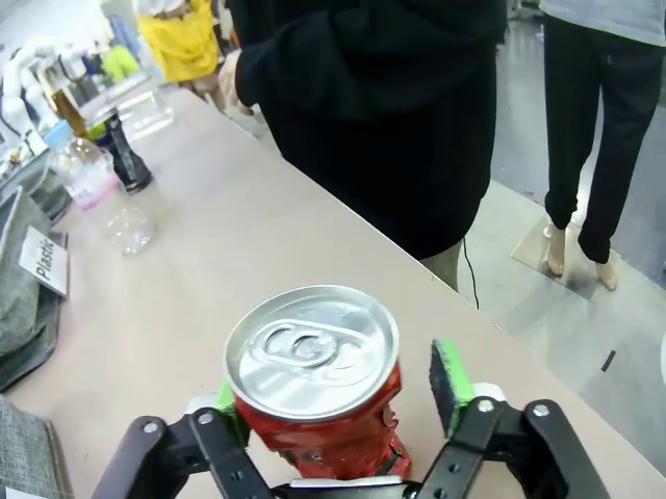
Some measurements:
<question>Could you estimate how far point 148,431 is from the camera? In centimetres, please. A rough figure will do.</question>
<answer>9 centimeters.</answer>
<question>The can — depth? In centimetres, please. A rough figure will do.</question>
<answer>12 centimeters.</answer>
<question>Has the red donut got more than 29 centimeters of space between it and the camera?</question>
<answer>Not in this picture.</answer>
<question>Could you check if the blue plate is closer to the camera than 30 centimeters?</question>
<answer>No blue plate visible.</answer>
